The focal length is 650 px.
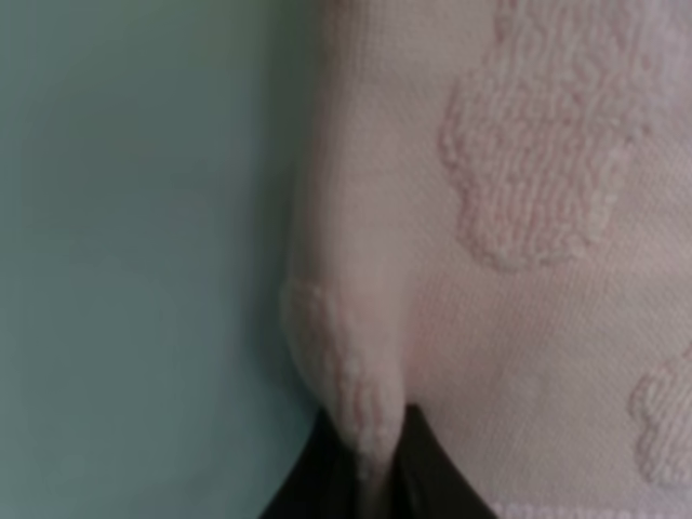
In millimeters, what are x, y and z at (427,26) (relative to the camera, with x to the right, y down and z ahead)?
(12, -34, 93)

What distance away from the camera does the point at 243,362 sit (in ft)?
0.37

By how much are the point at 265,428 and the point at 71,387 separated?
33 millimetres

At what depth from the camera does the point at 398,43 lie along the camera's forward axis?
0.306 ft

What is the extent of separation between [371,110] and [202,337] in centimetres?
4.7

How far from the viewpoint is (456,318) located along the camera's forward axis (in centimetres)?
10.8

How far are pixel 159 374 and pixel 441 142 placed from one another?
0.198 ft

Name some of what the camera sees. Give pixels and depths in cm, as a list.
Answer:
- pink towel (520, 217): 10.2 cm

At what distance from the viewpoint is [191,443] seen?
0.12 meters

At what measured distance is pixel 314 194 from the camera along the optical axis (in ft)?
0.33

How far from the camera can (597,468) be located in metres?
0.12

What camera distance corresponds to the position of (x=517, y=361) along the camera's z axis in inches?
4.30

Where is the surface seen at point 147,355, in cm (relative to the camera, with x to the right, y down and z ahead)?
(-3.3, 1.5, 10.9)

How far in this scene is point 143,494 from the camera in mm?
120

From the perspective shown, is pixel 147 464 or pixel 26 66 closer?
pixel 26 66
